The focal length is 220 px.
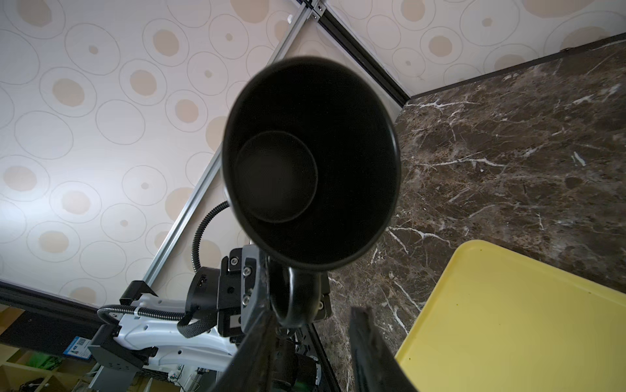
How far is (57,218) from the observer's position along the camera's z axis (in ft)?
1.81

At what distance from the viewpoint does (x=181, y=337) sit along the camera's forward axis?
0.29 metres

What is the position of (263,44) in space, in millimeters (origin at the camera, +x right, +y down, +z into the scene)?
(-143, -405, 636)

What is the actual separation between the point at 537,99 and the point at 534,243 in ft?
0.84

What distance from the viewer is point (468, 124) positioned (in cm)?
48.4

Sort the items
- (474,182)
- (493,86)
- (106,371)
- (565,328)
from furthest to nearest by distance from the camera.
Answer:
(493,86) > (474,182) > (106,371) > (565,328)

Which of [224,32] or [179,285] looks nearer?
[224,32]

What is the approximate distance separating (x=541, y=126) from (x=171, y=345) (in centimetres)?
66.5

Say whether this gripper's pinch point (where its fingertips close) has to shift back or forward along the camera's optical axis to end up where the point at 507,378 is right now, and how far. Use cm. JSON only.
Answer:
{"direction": "forward", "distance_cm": 16.3}

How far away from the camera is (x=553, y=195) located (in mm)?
305

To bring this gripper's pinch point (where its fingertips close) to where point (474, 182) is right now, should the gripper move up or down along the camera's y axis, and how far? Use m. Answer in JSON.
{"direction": "up", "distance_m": 0.070}

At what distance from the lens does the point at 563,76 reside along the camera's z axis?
0.37 metres

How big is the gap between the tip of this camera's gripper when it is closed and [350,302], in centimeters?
48.0

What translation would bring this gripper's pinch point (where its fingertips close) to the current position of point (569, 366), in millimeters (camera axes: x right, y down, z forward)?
(268, 117, 132)

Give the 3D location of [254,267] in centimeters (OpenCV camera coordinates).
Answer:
(-5.1, 6.0, 19.1)

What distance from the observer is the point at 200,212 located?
64.7cm

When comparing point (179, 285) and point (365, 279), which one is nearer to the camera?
point (365, 279)

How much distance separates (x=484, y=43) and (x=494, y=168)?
11.43 inches

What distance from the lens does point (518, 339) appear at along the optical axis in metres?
0.27

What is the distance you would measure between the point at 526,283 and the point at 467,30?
0.49m

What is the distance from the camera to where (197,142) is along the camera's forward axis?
0.62 metres

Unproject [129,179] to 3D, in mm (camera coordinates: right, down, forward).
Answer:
(-492, -36, 587)

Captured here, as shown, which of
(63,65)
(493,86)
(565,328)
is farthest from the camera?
(63,65)

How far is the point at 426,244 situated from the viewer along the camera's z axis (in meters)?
0.43

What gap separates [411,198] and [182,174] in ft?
2.03

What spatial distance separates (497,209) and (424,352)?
0.24 metres
